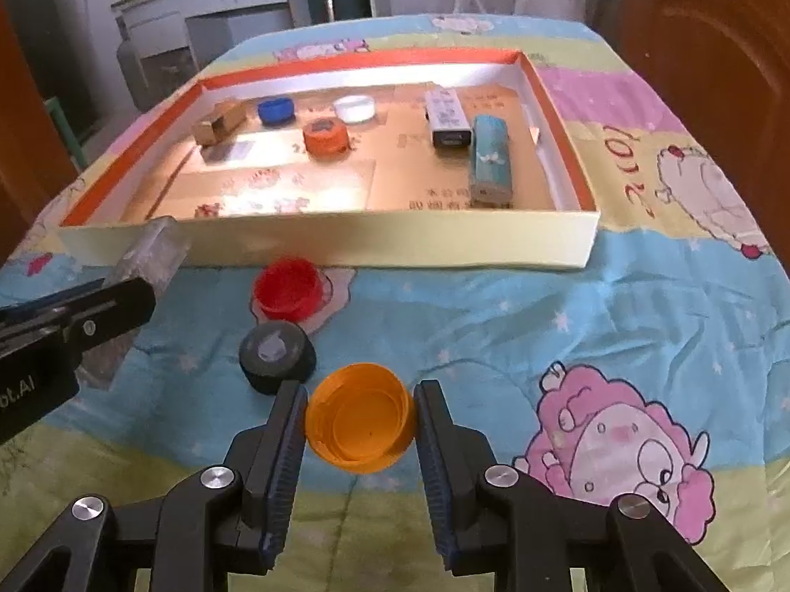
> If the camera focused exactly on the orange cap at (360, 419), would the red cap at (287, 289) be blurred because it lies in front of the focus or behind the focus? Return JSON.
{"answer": "behind the focus"}
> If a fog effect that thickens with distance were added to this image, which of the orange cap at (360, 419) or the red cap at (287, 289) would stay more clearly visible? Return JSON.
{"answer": "the orange cap"}
